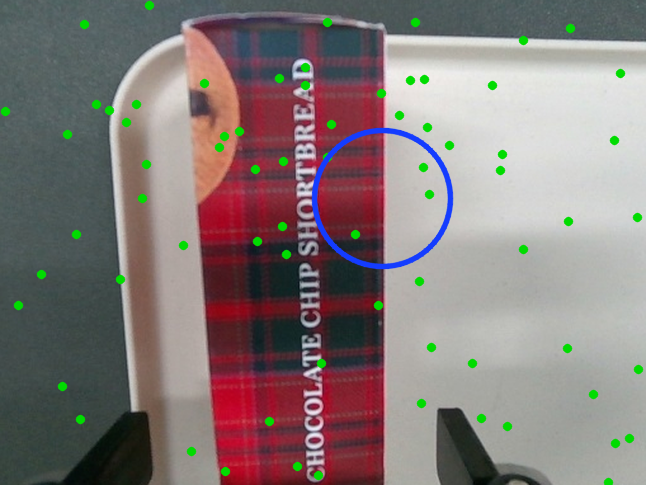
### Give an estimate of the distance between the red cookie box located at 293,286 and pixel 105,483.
6.7cm

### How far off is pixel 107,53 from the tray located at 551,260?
18.4cm

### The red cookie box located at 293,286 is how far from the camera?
11.8cm

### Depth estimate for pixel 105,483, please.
11.9cm

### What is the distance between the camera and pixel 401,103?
18.1cm

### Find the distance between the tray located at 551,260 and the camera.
19.5cm

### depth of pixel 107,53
17.5cm

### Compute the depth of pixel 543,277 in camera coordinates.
19.6cm

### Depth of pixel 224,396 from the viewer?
12.2cm

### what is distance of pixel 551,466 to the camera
21.0cm

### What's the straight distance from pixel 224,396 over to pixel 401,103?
12.0cm

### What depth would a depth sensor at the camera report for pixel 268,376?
12.2cm

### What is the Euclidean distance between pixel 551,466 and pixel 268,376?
15.7cm

